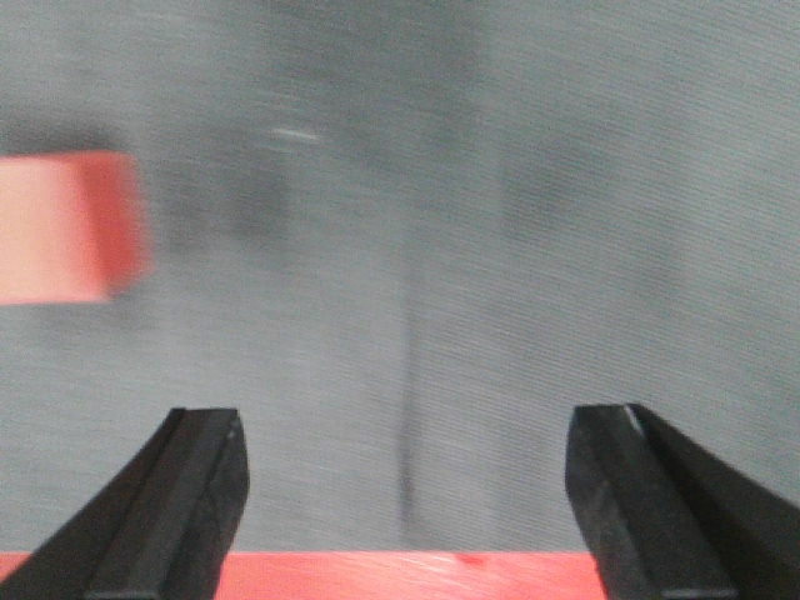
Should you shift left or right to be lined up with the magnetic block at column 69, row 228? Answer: Relative to my fingers, the magnetic block at column 69, row 228 is on my left.
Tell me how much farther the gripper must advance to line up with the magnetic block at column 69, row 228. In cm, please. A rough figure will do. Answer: For the fingertips to be even with the magnetic block at column 69, row 228, the arm must advance 4 cm.
